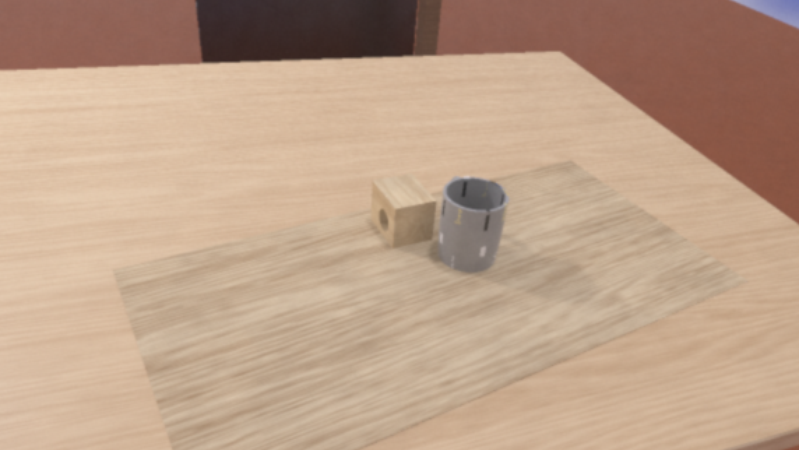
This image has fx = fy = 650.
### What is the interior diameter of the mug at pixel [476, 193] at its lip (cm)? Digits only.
6.7

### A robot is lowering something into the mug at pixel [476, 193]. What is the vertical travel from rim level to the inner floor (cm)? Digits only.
7.9

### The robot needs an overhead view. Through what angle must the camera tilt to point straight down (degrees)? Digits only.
56

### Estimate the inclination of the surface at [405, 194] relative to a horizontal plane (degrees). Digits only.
0

